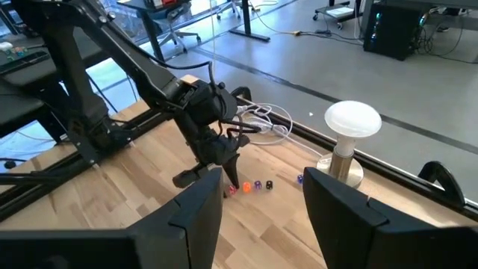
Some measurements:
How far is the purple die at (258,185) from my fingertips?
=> around 44.3 centimeters
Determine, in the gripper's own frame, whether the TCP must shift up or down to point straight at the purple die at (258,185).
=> down
